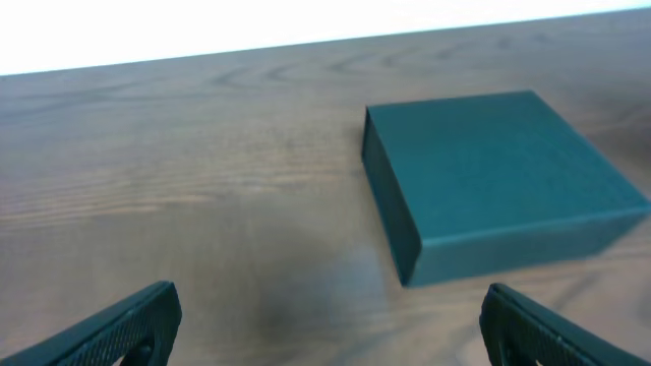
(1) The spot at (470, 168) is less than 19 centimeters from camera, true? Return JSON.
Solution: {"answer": false}
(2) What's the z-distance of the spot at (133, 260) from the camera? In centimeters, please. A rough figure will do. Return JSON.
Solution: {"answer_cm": 33}
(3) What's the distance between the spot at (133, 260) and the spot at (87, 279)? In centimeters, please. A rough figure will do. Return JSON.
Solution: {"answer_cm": 4}
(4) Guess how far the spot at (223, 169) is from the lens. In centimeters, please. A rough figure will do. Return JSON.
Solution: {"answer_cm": 42}
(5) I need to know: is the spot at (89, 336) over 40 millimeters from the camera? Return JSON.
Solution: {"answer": true}
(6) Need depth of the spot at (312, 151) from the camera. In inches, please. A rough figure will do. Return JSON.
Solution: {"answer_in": 17}
